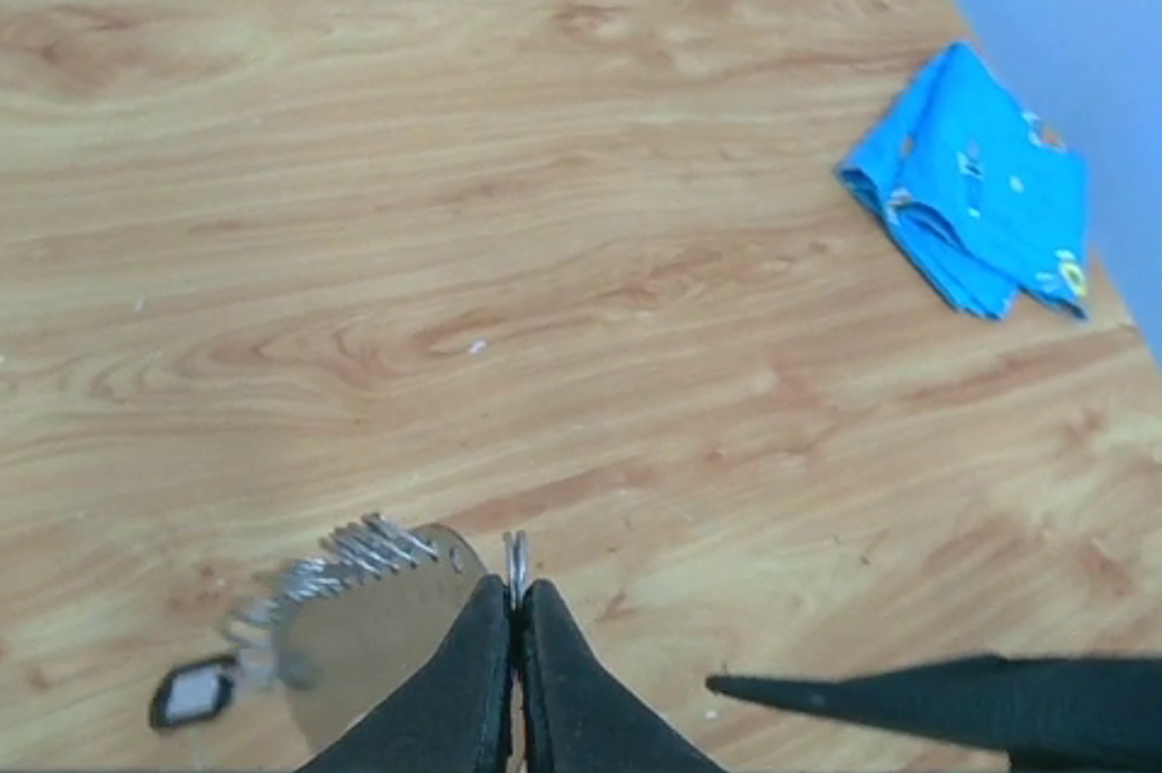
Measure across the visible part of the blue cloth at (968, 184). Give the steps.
Real size ≈ 19.0 cm
Edge pixels: (893, 109), (1083, 299)
Size in the image = √((1083 - 893)² + (299 - 109)²) = 269 px
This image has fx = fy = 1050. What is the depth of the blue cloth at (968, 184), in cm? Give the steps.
Depth = focal length × real size / size in the image = 1050 × 19.0 / 269 = 74.2 cm
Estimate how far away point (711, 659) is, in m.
0.529
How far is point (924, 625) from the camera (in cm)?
59.1
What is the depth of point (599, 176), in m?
0.617
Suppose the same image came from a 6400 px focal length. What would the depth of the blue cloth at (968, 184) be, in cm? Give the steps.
Depth = focal length × real size / size in the image = 6400 × 19.0 / 269 = 452.0 cm
